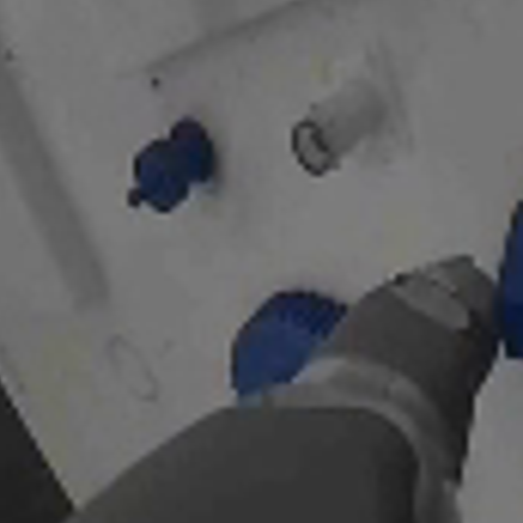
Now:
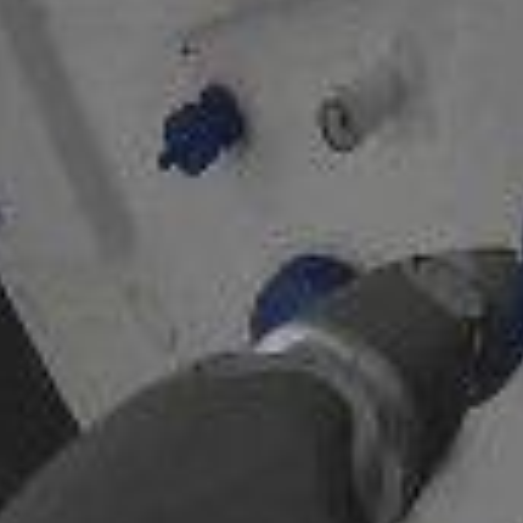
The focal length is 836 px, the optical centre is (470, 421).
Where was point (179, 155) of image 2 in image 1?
[150, 192]
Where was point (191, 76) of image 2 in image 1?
[160, 109]
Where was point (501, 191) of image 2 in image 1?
[481, 204]
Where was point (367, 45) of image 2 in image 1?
[340, 62]
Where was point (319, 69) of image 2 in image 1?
[291, 91]
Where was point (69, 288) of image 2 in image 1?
[45, 341]
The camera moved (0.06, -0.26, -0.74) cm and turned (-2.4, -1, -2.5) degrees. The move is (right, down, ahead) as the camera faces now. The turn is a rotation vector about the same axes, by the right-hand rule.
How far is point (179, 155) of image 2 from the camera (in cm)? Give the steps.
In image 1: (150, 192)
Lens distortion: too large to triangulate
Estimated depth ≈ 19.1 cm
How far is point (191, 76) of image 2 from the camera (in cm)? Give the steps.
In image 1: (160, 109)
Lens distortion: too large to triangulate
Estimated depth ≈ 20.0 cm
